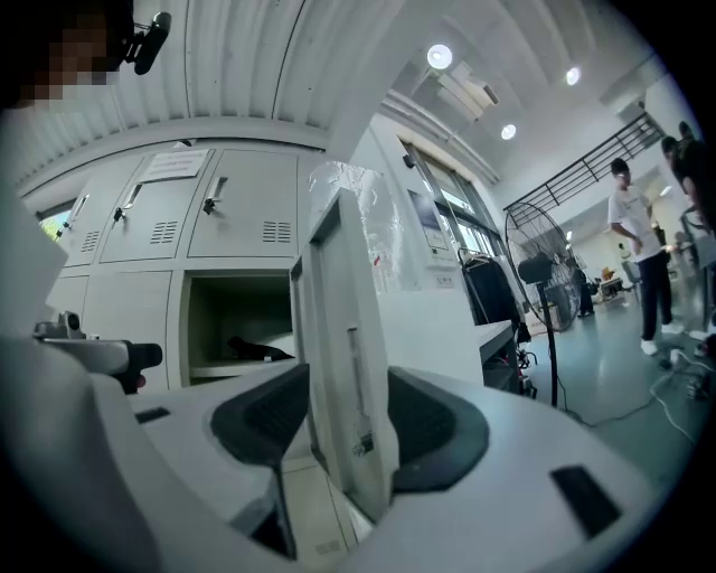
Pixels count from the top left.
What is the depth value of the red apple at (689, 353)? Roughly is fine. I can't spot any red apple.
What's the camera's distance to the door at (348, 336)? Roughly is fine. About 7 inches.
